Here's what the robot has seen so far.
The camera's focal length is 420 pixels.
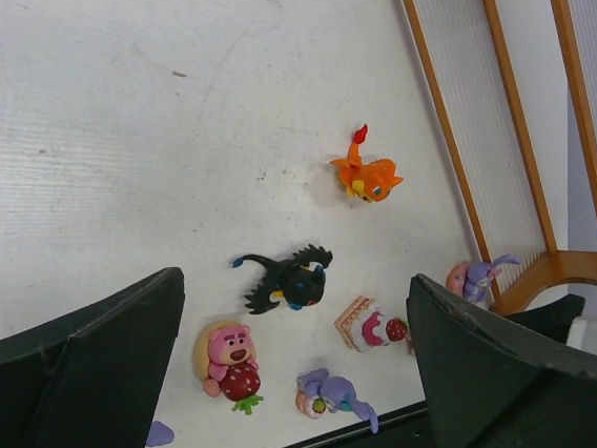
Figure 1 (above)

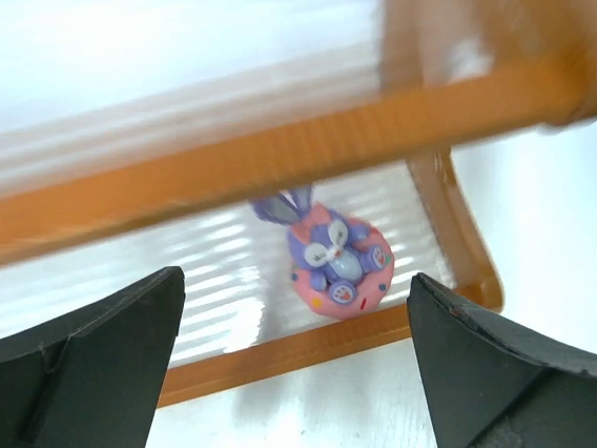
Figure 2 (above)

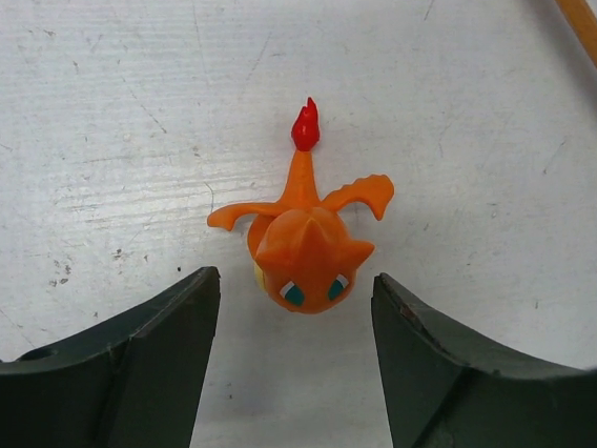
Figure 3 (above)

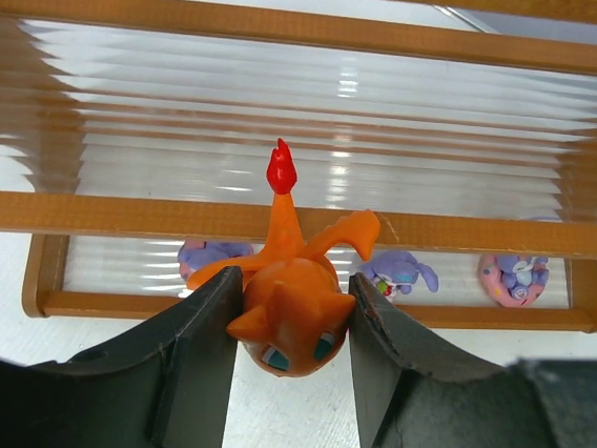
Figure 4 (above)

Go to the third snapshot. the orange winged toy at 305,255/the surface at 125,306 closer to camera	the orange winged toy at 305,255
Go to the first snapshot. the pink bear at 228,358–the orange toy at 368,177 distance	8.2 inches
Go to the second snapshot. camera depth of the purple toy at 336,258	9.3 inches
